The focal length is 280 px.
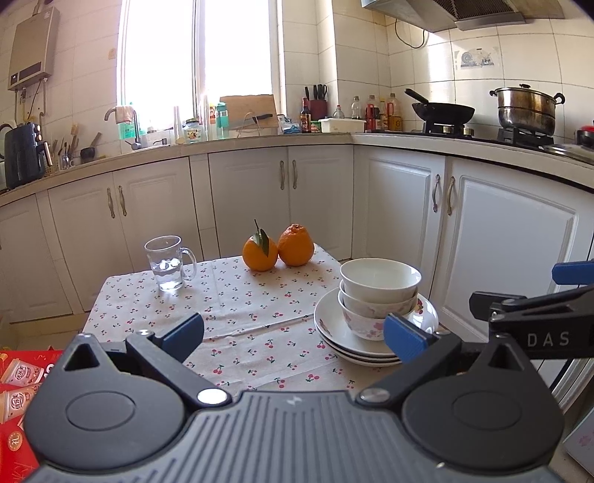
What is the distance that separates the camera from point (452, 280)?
0.939 metres

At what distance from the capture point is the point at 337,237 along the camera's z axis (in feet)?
5.139

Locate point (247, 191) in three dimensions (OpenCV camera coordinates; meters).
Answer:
(-0.224, -0.274, 1.286)

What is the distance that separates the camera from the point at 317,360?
14.13 inches

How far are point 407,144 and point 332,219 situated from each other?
0.642 meters

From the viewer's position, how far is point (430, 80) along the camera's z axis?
1.270 m

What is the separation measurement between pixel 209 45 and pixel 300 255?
168.2cm

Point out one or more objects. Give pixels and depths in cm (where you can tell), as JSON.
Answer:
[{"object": "glass mug", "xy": [167, 264]}, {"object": "tabletop", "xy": [238, 297], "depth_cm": 51.3}]

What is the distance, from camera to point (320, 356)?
0.366 meters

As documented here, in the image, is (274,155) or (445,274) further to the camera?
(274,155)

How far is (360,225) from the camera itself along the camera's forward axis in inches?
58.96

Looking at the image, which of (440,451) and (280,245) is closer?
(440,451)

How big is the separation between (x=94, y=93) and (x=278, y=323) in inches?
69.73

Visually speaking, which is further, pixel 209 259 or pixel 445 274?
pixel 209 259

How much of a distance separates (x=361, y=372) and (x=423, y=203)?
87.5 cm

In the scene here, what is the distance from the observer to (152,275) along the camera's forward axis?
0.590 metres

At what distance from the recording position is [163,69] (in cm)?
136.8

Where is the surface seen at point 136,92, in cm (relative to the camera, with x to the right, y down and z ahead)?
(-100.5, -100.5, 134.7)
